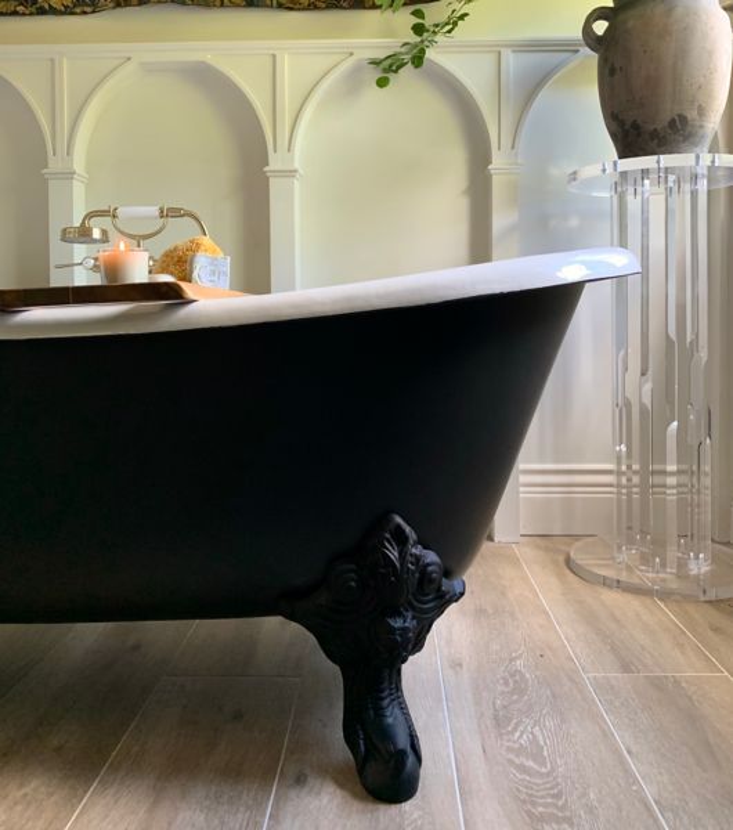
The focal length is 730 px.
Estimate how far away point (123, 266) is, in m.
1.173
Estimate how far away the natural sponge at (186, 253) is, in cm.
146.6
